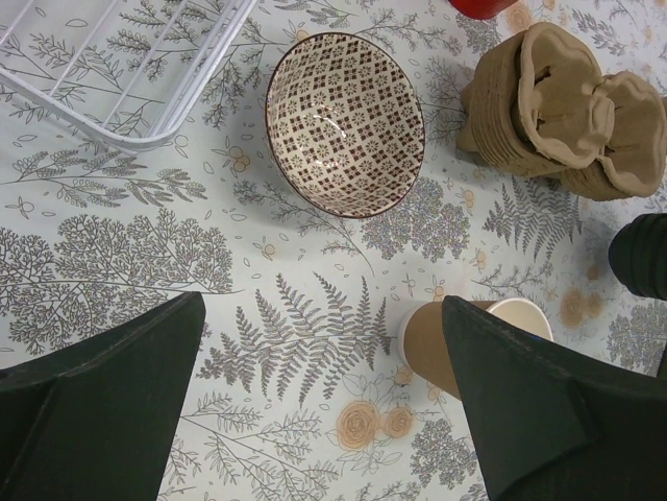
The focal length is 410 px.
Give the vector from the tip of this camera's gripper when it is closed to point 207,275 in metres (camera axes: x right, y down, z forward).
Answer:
(-0.079, -0.004, 0.128)

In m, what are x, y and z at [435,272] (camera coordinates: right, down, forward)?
(0.098, 0.017, 0.366)

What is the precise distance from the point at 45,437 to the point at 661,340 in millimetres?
690

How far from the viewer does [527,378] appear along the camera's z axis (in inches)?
3.42

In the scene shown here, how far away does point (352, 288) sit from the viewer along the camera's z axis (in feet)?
1.078

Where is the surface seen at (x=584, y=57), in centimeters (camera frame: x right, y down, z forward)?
(21.1, -16.0, 32.9)

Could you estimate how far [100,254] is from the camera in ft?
0.817

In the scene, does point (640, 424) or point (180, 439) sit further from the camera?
point (180, 439)

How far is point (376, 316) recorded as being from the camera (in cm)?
33.8

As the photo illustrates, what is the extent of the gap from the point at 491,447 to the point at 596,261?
18.23 inches

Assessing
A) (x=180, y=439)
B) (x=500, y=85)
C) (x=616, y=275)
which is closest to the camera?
(x=180, y=439)

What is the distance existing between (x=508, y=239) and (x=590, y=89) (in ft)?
0.483

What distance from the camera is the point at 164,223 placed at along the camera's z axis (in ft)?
0.871

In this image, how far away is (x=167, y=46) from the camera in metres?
0.266

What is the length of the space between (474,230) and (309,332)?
191mm

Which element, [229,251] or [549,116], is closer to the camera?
[229,251]

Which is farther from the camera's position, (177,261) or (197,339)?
(177,261)

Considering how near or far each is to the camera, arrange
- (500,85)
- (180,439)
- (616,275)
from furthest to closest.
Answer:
(616,275) > (500,85) > (180,439)

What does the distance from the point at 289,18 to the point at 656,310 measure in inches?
22.68

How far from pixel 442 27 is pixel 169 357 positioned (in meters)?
0.379

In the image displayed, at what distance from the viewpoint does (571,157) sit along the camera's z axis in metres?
0.316

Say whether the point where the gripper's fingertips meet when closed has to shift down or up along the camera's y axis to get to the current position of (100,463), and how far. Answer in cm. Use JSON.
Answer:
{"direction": "down", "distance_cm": 2.5}

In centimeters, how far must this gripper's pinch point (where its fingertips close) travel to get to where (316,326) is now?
16.9

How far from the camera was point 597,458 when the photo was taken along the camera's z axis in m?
0.065

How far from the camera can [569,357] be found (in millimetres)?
88

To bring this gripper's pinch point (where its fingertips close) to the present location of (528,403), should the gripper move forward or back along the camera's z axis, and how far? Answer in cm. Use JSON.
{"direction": "back", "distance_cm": 6.3}

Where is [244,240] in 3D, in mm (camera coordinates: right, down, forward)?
(-57, -10, 289)
